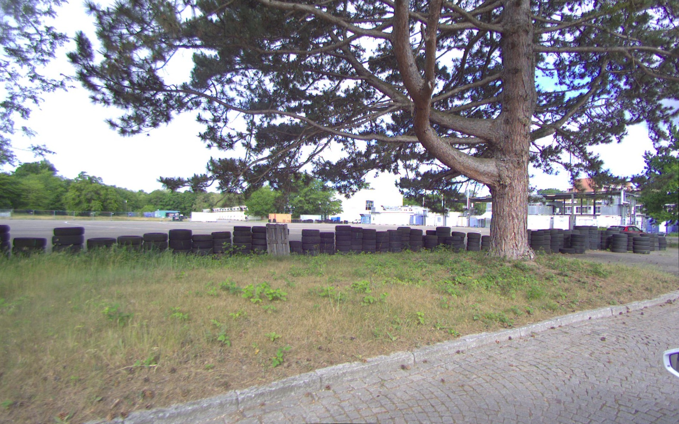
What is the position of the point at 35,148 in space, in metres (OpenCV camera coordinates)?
(-4.47, -0.92, 5.07)

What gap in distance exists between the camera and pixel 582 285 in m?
7.08

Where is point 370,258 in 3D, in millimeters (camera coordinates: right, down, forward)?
(788, 1195, 9770)

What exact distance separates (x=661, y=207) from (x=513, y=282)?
2726 centimetres

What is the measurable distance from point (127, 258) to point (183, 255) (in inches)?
49.1

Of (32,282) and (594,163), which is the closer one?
(32,282)

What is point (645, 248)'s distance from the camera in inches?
726

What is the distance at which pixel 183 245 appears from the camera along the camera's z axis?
10.1m

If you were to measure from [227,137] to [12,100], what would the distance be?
415 centimetres

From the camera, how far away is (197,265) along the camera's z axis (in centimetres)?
782

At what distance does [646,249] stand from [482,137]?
1398cm

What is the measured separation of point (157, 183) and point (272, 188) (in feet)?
13.7

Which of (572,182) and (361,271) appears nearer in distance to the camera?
(361,271)

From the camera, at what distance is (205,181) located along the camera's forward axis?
891 centimetres

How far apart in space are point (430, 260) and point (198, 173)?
643cm

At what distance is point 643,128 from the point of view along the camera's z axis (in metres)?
10.2

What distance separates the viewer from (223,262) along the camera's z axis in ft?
27.2

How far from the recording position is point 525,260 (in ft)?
29.1

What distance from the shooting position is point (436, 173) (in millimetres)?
12556

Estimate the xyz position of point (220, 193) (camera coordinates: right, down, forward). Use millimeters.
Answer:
(-3206, -540, 9183)

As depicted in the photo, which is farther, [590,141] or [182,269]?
[590,141]

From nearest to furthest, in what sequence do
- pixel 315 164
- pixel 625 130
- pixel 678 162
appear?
pixel 315 164 → pixel 625 130 → pixel 678 162

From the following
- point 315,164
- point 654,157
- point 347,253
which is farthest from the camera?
point 654,157
